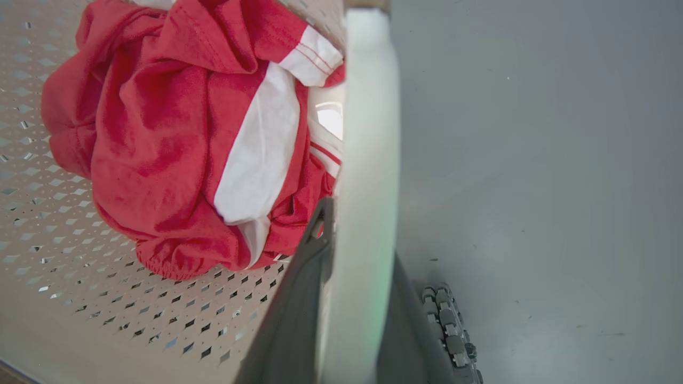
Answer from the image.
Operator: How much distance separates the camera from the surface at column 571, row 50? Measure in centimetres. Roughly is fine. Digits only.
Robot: 36
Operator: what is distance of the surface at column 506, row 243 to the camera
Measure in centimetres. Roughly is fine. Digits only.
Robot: 42
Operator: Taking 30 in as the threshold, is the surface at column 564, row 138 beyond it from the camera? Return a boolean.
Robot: False
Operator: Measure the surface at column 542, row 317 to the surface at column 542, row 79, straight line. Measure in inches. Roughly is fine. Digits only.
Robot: 15
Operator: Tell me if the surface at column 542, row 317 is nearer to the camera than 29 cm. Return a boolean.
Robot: False
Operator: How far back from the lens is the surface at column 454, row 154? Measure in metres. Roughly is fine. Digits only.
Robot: 0.42
